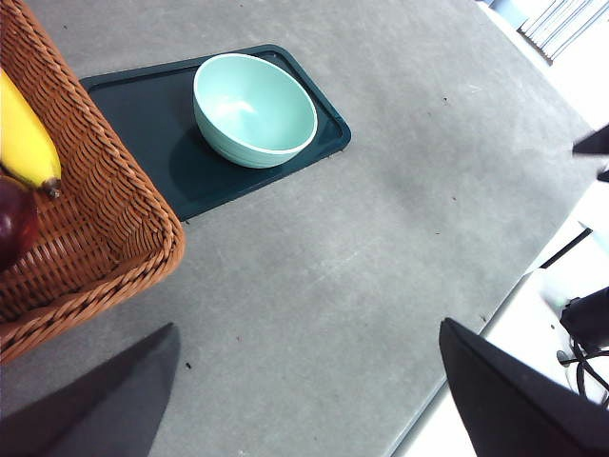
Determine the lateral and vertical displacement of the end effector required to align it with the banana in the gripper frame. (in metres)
0.193 metres to the left / 0.016 metres up
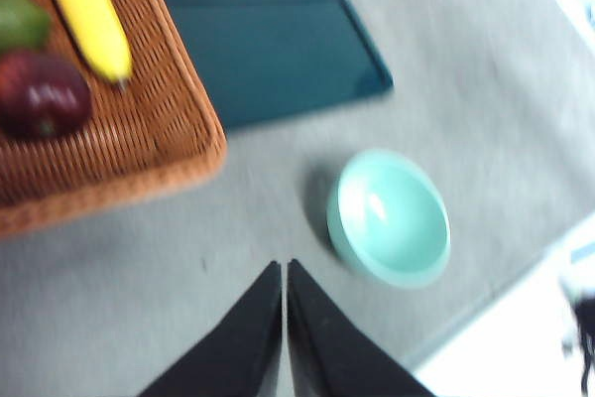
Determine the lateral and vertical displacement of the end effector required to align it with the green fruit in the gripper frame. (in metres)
0.192 metres to the left / 0.055 metres up
